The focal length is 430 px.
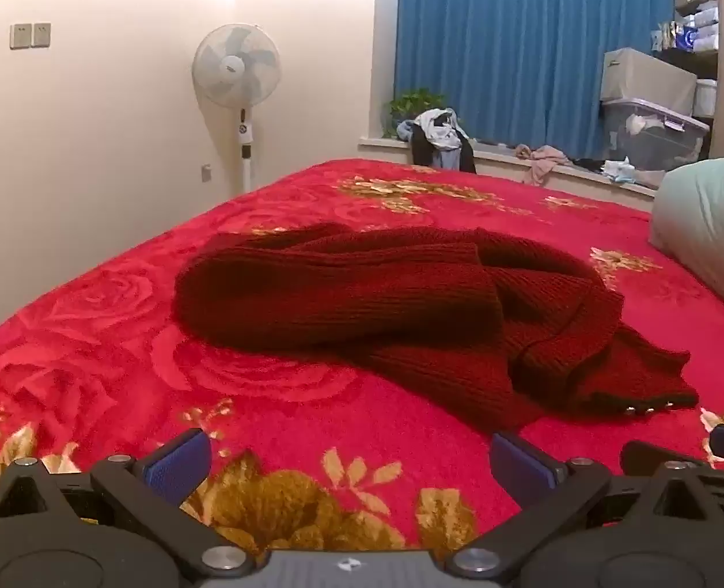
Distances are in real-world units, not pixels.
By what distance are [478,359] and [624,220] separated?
1183mm

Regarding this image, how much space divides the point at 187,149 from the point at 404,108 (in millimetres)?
1153

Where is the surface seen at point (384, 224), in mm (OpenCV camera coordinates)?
(45, -138, 850)

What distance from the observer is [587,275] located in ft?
1.321

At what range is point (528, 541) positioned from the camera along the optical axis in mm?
60

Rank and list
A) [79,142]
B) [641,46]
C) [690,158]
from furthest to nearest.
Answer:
[641,46], [690,158], [79,142]

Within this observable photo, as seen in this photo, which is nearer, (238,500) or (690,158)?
(238,500)

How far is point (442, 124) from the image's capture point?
1.994 meters

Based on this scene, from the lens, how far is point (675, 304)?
63.8 centimetres

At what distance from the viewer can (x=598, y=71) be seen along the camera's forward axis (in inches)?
82.12

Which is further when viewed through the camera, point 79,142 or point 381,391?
point 79,142

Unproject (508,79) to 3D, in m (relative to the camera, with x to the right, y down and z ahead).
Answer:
(0.892, -1.326, 2.296)

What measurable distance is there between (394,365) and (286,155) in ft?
6.552

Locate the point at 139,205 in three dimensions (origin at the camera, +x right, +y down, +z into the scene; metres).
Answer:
(-0.946, -0.397, 1.644)

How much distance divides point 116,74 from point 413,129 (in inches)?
54.90

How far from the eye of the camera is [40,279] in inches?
46.41

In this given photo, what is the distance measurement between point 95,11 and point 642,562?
6.004 ft

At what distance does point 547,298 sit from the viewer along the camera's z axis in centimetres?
38.3

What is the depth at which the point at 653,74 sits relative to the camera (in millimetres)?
1726

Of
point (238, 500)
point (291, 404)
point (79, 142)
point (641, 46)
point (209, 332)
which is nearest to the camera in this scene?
point (238, 500)

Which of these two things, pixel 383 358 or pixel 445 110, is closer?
pixel 383 358

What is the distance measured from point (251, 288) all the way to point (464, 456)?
254mm

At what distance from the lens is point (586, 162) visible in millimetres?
2093
